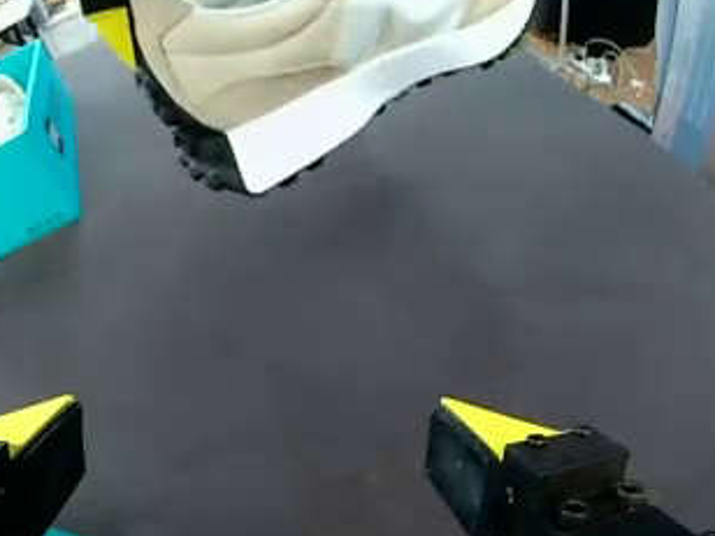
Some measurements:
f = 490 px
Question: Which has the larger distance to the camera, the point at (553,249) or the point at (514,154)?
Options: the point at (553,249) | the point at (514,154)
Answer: the point at (514,154)

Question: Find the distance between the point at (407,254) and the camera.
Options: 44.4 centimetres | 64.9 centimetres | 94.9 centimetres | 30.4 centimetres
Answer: 44.4 centimetres

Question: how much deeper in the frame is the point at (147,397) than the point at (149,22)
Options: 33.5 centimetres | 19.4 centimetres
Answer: 19.4 centimetres

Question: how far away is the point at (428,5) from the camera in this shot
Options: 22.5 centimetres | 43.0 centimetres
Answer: 22.5 centimetres

